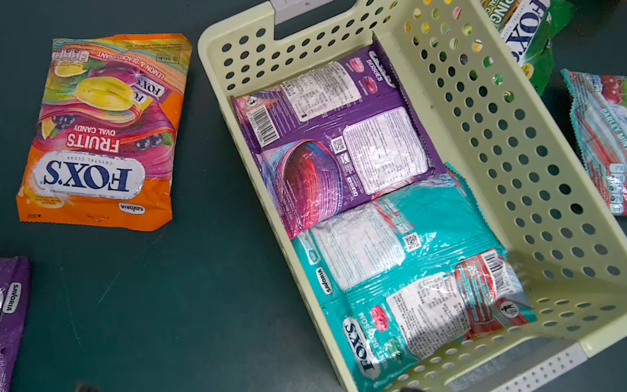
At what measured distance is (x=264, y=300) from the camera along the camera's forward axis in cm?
27.9

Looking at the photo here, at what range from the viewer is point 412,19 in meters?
0.337

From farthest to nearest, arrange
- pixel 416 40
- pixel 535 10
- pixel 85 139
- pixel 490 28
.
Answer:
pixel 535 10 → pixel 416 40 → pixel 490 28 → pixel 85 139

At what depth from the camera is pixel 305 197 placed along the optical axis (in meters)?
0.283

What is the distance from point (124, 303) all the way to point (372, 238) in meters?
0.217

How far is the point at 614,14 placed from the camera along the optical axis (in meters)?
0.423

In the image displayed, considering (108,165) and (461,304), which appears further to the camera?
(461,304)

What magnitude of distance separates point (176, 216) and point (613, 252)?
32.2cm

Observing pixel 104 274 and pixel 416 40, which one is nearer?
pixel 104 274

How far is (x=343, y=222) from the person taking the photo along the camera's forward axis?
0.952 ft

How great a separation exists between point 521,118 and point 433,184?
0.076 m

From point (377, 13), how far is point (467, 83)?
9.8cm

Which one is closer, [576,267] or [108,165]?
[108,165]

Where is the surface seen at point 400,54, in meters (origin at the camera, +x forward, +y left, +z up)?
(0.361, -0.081, 0.130)

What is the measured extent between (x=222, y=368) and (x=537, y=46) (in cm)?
40.4

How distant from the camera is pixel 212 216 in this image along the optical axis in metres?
0.287

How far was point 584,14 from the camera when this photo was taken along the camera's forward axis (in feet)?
1.367

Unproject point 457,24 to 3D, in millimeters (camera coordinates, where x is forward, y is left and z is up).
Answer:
(302, -110, 127)

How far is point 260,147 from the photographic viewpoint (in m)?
0.292

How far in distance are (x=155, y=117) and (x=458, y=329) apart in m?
0.299

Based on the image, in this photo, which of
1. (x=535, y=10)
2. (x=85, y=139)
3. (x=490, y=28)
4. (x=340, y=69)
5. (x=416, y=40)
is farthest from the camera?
(x=535, y=10)

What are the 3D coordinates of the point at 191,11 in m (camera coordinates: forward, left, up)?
(0.332, 0.126, 0.176)

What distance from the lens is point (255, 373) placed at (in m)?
0.263
